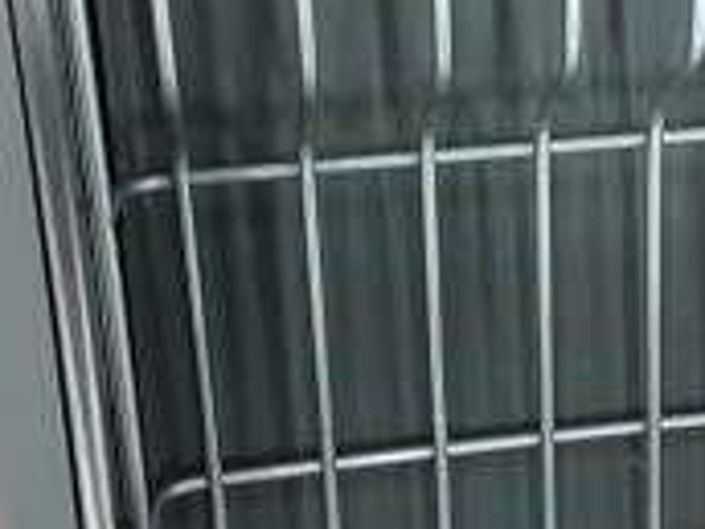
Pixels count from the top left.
Input: Along the optical axis, what's the offset from the spot at 30,342 to the spot at 416,161? I need it in mm. Leave out the unit.
Output: 76
Input: Where along the depth axis is the spot at 346,416, counting from the camera? I need it in mm. Leave out the unit.
Output: 355
Input: Check whether the distance from the camera to the spot at 125,10 exceeds 400 millimeters. True or false?
Output: False.
Input: distance camera the spot at 407,338
I need it in mm. Leave out the unit.
Output: 351
Input: What's the range from the camera to the spot at 702,358? I need it in mm. Leave out the unit.
Output: 360
Input: Calculate the distance from the spot at 30,342 to the spot at 702,358. I need it in mm. Leave out the unit.
Output: 198
Input: Measure how far the spot at 346,416 and the spot at 416,161 are from each other. I need it in mm. Leave out the unit.
Output: 78
